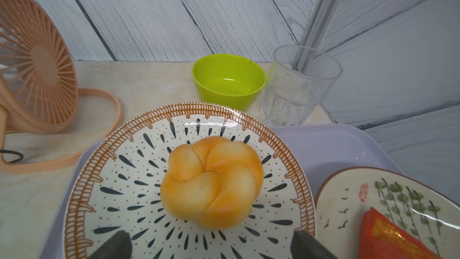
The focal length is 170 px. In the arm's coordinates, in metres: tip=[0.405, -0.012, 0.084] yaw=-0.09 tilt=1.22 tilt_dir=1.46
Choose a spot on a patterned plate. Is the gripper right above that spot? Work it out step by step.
Patterned plate: pixel (114, 202)
Spot straight below the gripper: (208, 258)
Error right in the image ≈ -0.087 m
Error up in the image ≈ 0.036 m
Image right, in the arm's axes = (cos(yaw), sin(yaw)) = (cos(-0.09), sin(-0.09)) = (0.996, -0.090)
Image up, in the arm's axes = (-sin(yaw), cos(yaw)) = (0.090, 0.996)
Move = error right * image right + error up * image up = -0.087 * (0.996, -0.090) + 0.036 * (0.090, 0.996) = (-0.083, 0.044) m
New position = tip + move = (0.405, -0.012) + (-0.083, 0.044) = (0.322, 0.032) m
Distance to move = sqrt((-0.083)^2 + 0.044^2) = 0.094 m
Lined up (within 0.02 m)? 0.094 >= 0.02, so no
